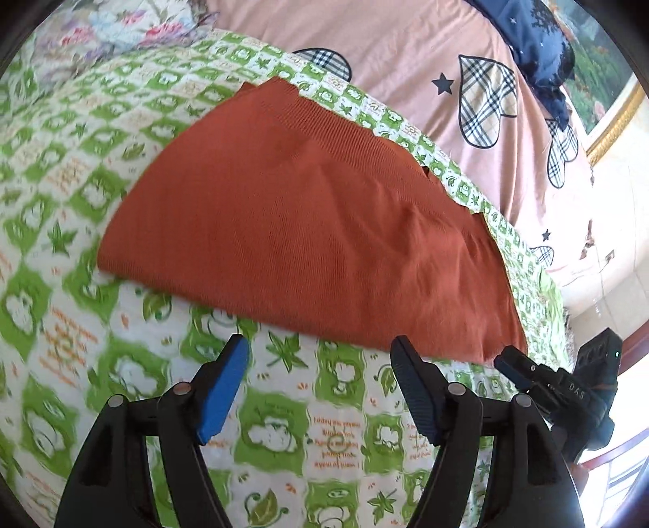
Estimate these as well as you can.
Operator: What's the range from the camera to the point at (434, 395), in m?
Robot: 0.070
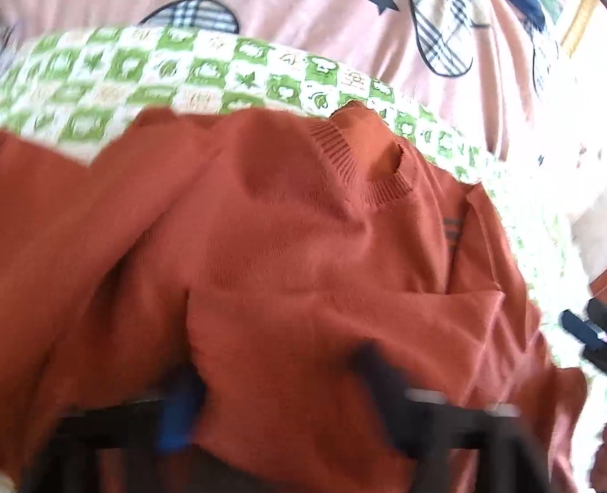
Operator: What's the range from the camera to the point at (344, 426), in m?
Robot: 0.095
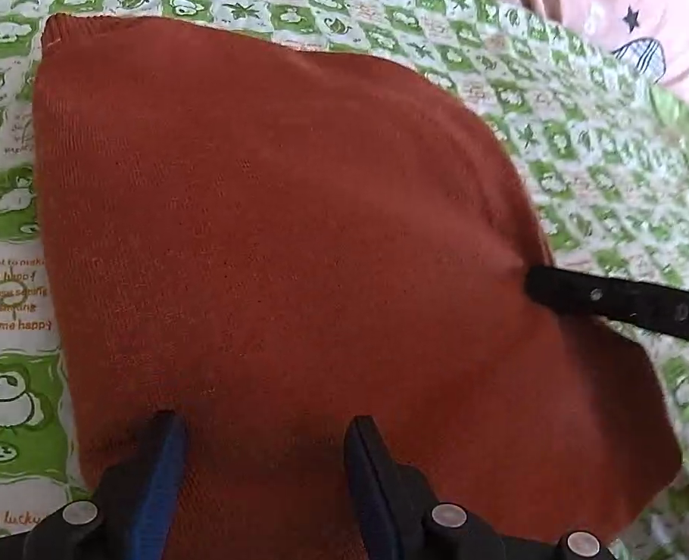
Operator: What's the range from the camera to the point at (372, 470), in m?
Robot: 0.096
